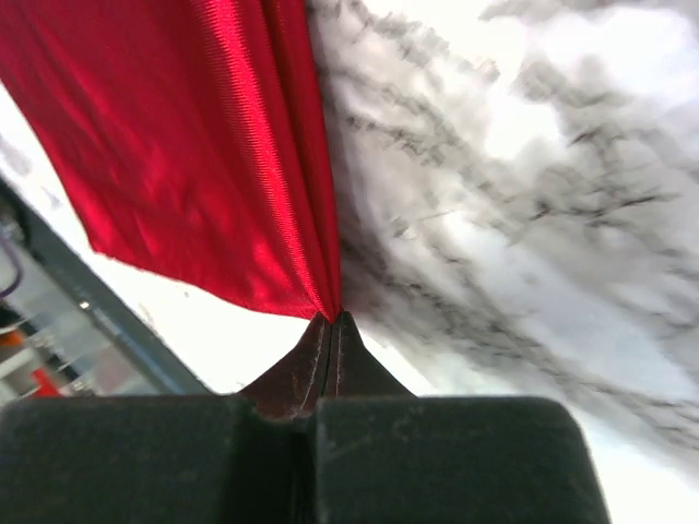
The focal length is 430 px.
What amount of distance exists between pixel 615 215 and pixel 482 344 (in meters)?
0.060

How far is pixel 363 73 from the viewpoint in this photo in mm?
108

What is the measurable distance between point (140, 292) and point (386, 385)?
28.5 centimetres

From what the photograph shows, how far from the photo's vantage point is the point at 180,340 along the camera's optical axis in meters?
0.322

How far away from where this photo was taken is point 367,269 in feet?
0.488

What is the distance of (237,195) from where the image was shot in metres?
0.153

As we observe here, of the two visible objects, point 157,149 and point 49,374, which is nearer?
point 157,149

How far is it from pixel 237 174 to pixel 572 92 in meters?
0.102

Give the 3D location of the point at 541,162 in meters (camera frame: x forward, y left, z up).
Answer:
(0.094, -0.042, 0.023)

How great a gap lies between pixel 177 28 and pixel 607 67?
0.117 meters

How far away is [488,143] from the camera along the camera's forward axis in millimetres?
99

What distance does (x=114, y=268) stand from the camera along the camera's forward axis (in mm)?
322

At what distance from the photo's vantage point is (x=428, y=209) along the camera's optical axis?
0.120 meters

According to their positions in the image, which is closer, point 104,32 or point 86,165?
point 104,32

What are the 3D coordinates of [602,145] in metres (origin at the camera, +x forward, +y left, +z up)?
(0.085, -0.050, 0.024)

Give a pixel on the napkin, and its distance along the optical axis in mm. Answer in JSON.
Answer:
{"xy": [198, 143], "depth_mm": 154}

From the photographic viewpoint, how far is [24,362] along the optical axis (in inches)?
69.47

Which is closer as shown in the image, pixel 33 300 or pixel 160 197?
pixel 160 197
